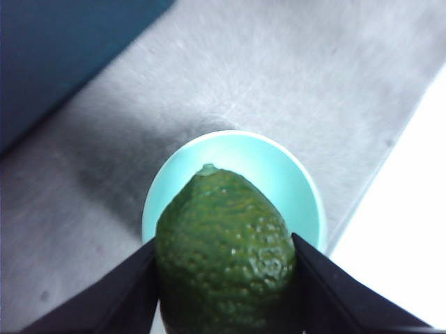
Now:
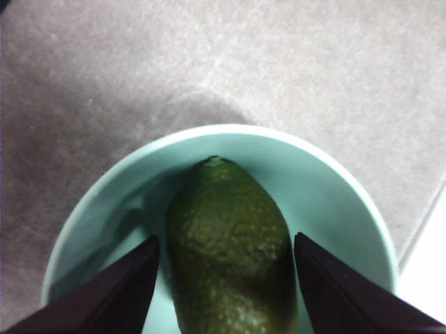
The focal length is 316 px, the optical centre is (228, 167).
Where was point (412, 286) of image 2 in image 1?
[338, 258]
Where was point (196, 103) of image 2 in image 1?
[218, 126]
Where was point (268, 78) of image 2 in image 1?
[261, 119]
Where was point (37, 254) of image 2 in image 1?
[113, 200]
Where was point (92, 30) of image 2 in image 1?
[164, 77]
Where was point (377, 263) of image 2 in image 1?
[313, 216]
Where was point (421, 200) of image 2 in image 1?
[346, 204]
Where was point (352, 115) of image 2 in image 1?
[308, 147]
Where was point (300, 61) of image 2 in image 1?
[280, 112]
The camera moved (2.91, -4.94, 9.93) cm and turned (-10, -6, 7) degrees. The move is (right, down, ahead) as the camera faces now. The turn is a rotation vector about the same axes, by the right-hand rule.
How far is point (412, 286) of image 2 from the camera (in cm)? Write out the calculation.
In image 1: (338, 258)
Lens distortion: small
With the camera's turn undone = (338, 258) rotated by (10, 6, -7) degrees = (380, 187)
Parallax in y = 187 - 286 = -99 px
Pixels from centre = 187 - 167 = 20 px
Depth = (focal length × move down - pixels from centre × move ahead) / parallax = (316 × (-4.94) - 20 × 9.93) / (-99) = (-1561.04 - 198.6) / (-99) = -1759.64 / (-99) = 17.8 cm
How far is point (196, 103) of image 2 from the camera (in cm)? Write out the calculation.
In image 1: (218, 126)
Lens distortion: small
With the camera's turn undone = (218, 126) rotated by (10, 6, -7) degrees = (243, 68)
Parallax in x = 243 - 196 = 47 px
Pixels from centre = 243 - 228 = 15 px
Depth = (focal length × move right - pixels from centre × move ahead) / parallax = (316 × 2.91 - 15 × 9.93) / 47 = (919.56 - 148.95) / 47 = 770.61 / 47 = 16.4 cm
